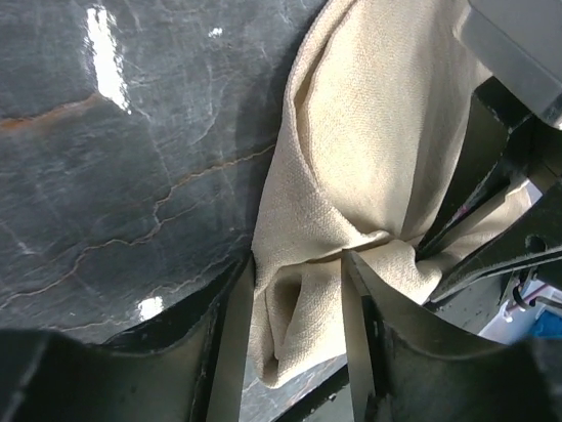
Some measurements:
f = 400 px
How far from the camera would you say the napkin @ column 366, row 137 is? around 165 mm
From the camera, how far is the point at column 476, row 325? around 438 mm
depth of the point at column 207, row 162 around 124 mm
